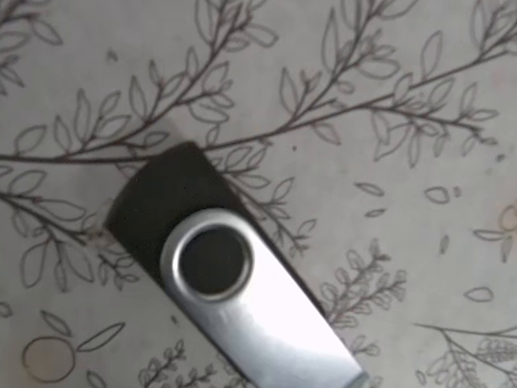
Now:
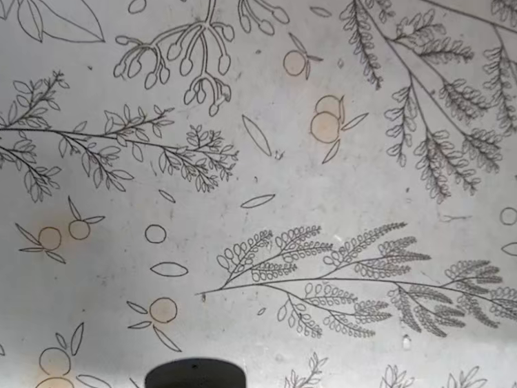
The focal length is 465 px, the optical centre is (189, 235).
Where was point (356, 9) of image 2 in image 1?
out of view
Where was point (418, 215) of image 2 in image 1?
out of view
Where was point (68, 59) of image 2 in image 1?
out of view
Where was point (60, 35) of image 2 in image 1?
out of view
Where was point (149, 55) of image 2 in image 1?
out of view
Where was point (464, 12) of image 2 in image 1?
out of view
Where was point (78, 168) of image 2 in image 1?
out of view
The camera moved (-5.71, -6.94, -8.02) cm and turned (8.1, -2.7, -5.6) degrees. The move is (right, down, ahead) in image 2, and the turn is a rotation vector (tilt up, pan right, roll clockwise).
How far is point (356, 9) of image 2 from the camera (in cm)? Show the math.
Match in image 1: out of view, so can't triangulate
Depth ~ 13.9 cm
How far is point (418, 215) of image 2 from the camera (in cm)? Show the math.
Match in image 1: out of view, so can't triangulate
Depth ~ 14.9 cm
